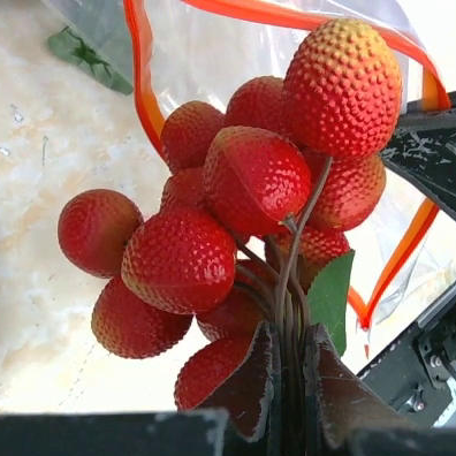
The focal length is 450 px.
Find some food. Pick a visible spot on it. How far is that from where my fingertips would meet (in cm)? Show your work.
Where the fingertips would meet: pixel (297, 335), depth: about 14.9 cm
Food: pixel (98, 221), depth: about 16.1 cm
Forward = object depth - fingertip depth = 16.1 - 14.9 = 1.2 cm
Right of the fingertips: about -7.2 cm
Down from the fingertips: about -3.9 cm
Total distance = sqrt(forward^2 + right^2 + down^2) = sqrt(1.2^2 + (-7.2)^2 + (-3.9)^2) = 8.3 cm
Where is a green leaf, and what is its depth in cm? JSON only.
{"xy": [67, 46], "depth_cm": 28.9}
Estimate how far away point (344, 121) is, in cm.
13.4
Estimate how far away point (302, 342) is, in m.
0.128
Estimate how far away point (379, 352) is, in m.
0.467
